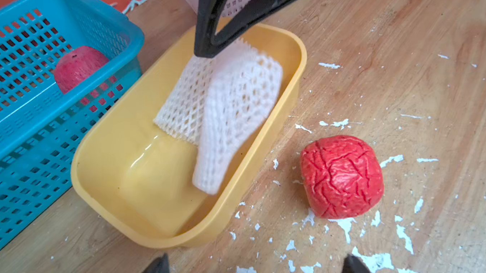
For a 2.4 centimeters opening, is the bare apple at [341, 176] narrow enough? (Y/N) N
